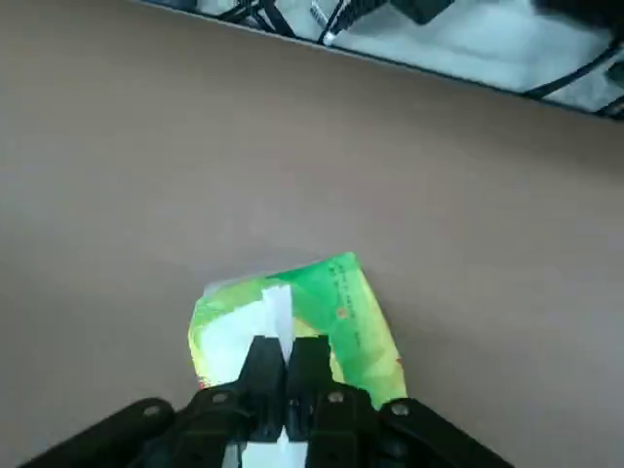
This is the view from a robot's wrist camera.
**What's the camera depth reading for pixel 500,192? Tell me briefly.**
Somewhere near 270 millimetres.

**How far back from the lens is pixel 311,25? Tell me briefly.**
The camera is 295 millimetres from pixel 311,25.

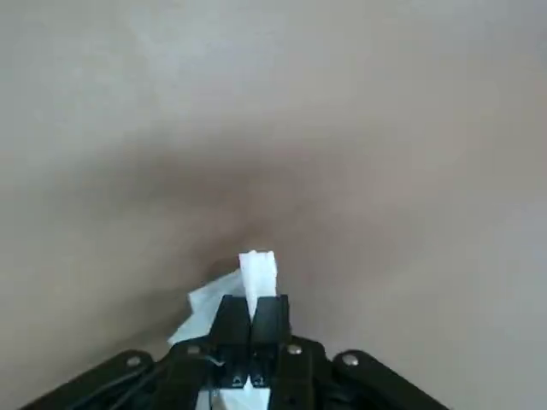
**What's the camera depth reading for the white tissue at 255,272? Tell me briefly.**
Somewhere near 150 millimetres.

**How far back from the lens is pixel 358,154? Tell me briefly.**
The camera is 172 millimetres from pixel 358,154.

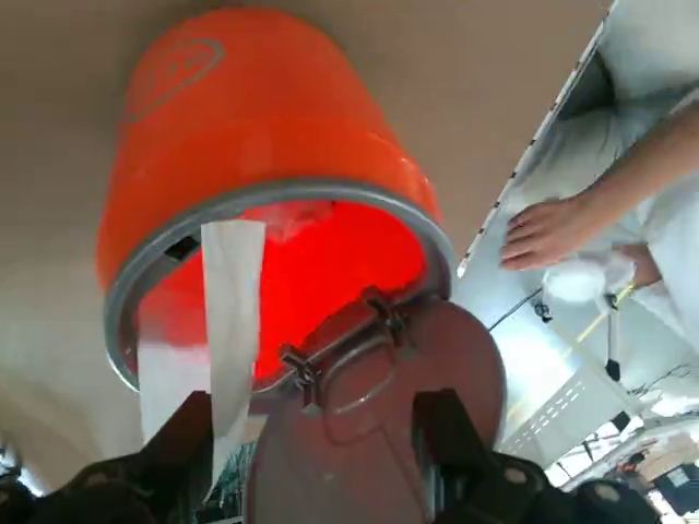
**What's the camera depth reading for pixel 557,444? Tell me briefly.**
Somewhere near 2218 millimetres.

**How far back from the lens is pixel 600,316? Tell me briefly.**
The camera is 2418 millimetres from pixel 600,316.

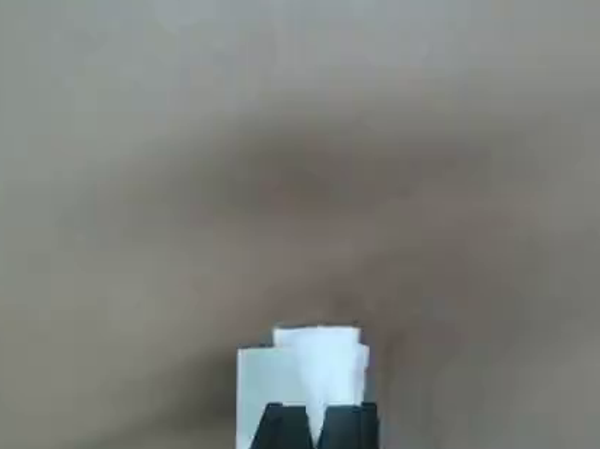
**What's the camera depth reading for pixel 512,377? Tell me briefly.**
Somewhere near 199 millimetres.

**How far back from the lens is pixel 499,51? Tell me briefly.**
The camera is 170 millimetres from pixel 499,51.

